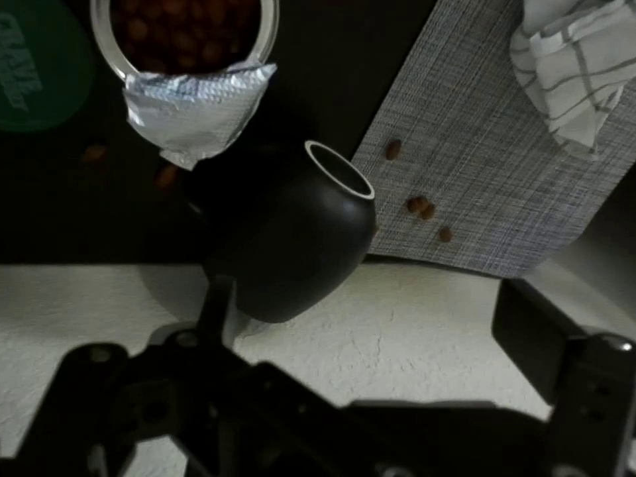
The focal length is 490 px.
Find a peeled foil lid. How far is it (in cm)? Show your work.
Position in the image: (191, 111)
Edges: (131, 124), (253, 113)
Span in the image = √((253 − 131)² + (124 − 113)²) = 122 px
Real span ≈ 6.2 cm
Distance = focal length × real span ÷ span in the image = 490 × 6.2 ÷ 122 = 24.9 cm
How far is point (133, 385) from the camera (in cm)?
10.8
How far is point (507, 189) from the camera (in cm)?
46.3
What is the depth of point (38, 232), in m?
0.336
